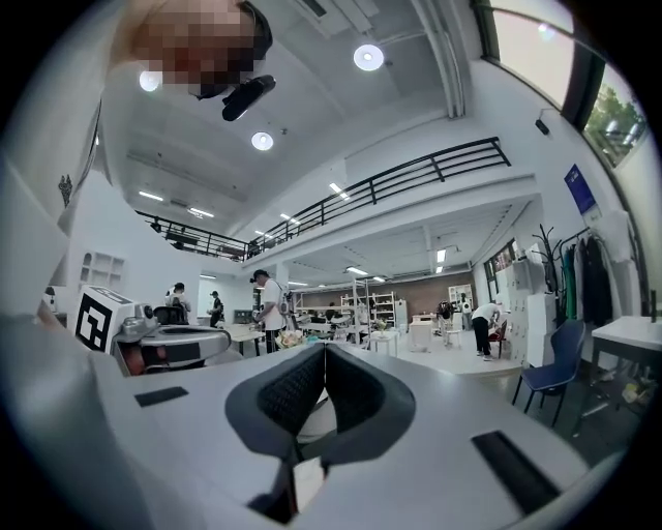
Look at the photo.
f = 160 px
The surface at (239, 211) has a depth from the camera of 646 cm.
The z-distance from the camera to the surface at (280, 255) is 402 cm.
Seen from the camera, the surface at (460, 226) lies further off than the surface at (407, 203) by about 55 cm.
